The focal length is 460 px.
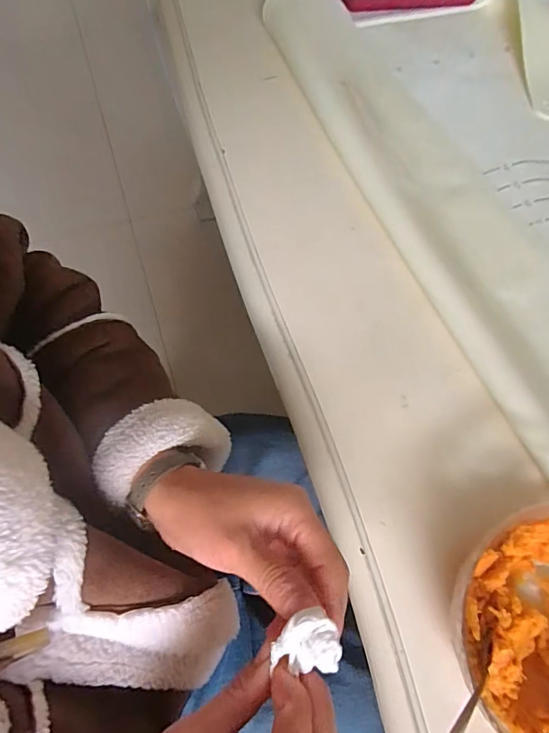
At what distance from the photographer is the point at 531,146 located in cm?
47.5

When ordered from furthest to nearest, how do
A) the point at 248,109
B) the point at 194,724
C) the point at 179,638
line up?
1. the point at 248,109
2. the point at 179,638
3. the point at 194,724

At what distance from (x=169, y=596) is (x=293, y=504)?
91 millimetres

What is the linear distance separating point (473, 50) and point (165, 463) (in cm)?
56.8

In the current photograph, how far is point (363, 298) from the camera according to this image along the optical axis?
405 mm

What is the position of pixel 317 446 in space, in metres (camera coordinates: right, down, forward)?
(0.036, 0.068, 0.354)

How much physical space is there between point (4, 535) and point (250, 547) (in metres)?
0.109

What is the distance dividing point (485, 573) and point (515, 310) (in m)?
0.238

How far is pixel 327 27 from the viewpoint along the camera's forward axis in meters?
0.550

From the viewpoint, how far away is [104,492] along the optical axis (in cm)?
27.0

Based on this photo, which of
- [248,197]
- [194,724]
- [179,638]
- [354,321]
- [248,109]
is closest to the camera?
[194,724]

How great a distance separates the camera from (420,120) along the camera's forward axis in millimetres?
491

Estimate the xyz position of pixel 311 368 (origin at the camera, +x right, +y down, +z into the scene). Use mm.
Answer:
(33, 6, 386)

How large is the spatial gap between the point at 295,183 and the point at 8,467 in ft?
1.222

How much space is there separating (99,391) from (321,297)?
8.14 inches

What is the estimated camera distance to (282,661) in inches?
8.09

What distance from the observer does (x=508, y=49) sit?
538mm

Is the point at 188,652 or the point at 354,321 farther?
the point at 354,321

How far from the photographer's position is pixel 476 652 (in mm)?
253

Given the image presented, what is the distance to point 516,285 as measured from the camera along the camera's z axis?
1.342 ft

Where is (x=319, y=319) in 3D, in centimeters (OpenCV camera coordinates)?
(4.2, -3.6, 40.4)

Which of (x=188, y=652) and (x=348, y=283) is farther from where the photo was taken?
(x=348, y=283)

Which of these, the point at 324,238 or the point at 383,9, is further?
the point at 383,9
